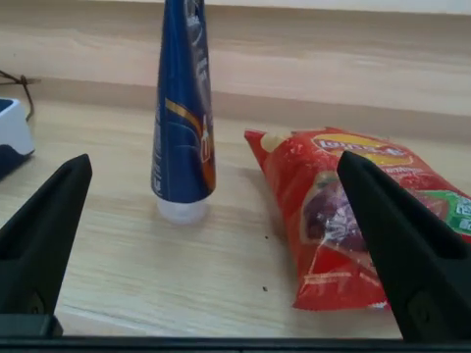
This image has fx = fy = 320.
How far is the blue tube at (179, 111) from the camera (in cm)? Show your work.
Real size ≈ 3.9 cm
Edge pixels: (155, 111), (211, 111)
Size in the image = 211 - 155 = 56 px
Distance = focal length · real size / size in the image = 320 · 3.9 / 56 = 22.3 cm
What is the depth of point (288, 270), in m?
0.250
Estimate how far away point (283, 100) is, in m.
0.556
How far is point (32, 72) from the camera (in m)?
0.667
